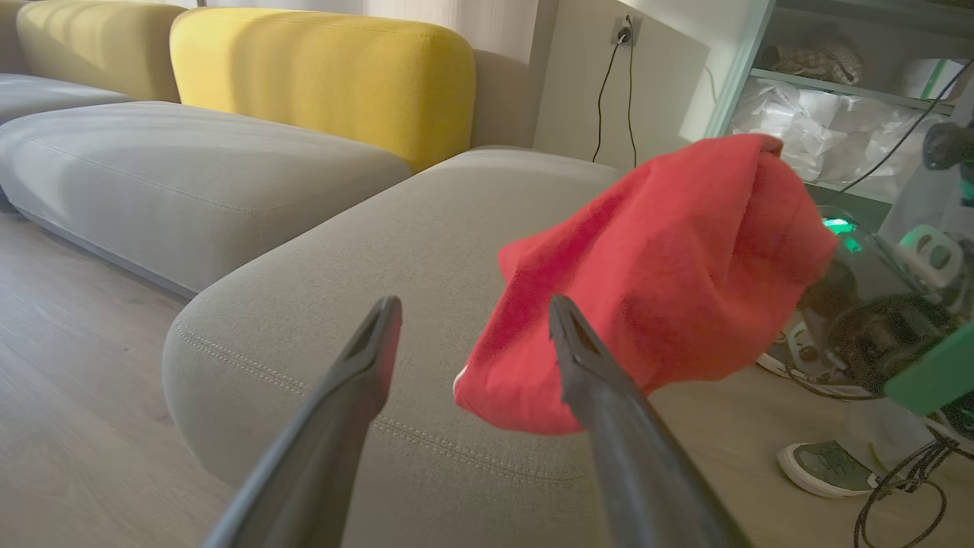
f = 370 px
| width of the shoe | 10.0 cm |
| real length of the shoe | 14.9 cm |
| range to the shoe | 66.6 cm |
